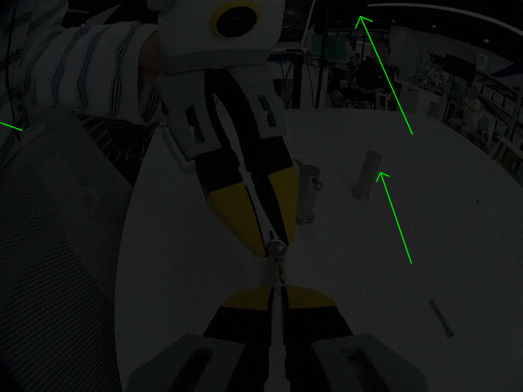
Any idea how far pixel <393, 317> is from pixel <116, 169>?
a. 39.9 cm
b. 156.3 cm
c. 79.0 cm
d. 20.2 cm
a
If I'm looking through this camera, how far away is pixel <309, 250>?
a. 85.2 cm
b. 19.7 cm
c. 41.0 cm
b
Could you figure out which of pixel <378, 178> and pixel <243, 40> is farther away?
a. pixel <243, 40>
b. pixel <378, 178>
b
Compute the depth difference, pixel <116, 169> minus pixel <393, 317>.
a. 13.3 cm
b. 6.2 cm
a
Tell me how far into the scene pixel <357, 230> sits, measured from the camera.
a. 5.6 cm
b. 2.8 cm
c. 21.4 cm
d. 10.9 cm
c
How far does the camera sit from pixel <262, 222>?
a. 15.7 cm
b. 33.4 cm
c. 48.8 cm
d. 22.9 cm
d
